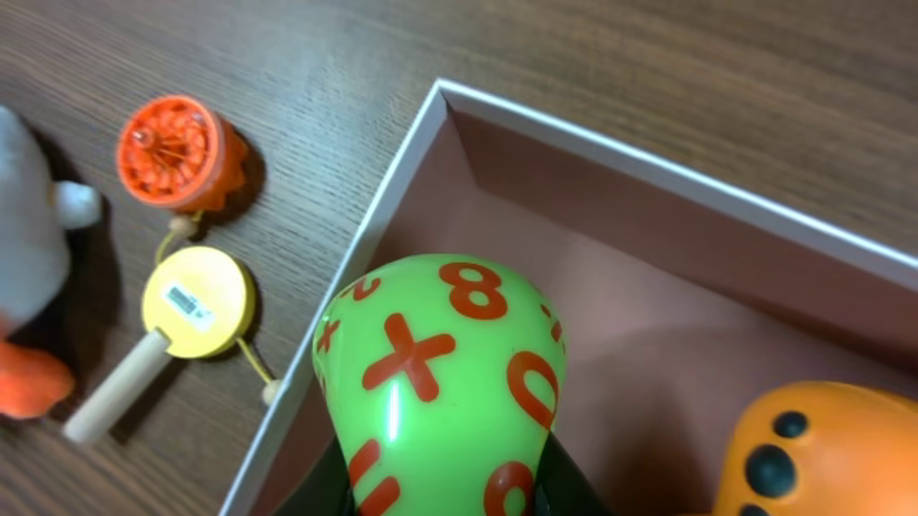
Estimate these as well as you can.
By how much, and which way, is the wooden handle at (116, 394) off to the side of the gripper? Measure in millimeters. Should be 147 millimeters to the left.
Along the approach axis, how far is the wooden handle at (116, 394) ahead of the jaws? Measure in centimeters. 8.4 centimeters or so.
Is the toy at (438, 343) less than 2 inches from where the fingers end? Yes.
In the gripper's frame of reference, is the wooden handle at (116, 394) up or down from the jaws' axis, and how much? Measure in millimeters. It's 67 millimeters down.
